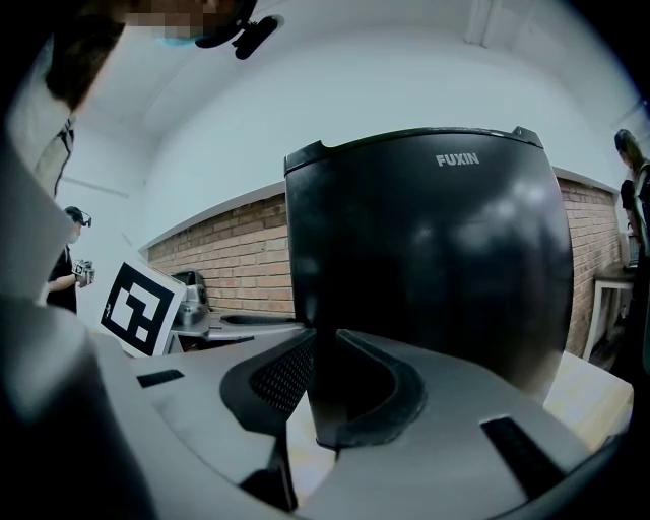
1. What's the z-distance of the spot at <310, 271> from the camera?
162 millimetres
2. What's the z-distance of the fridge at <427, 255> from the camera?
124 millimetres
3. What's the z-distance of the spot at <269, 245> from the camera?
739 millimetres
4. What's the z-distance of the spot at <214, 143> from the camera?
736 millimetres
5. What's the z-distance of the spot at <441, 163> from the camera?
123 millimetres
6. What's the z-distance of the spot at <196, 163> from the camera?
779 millimetres
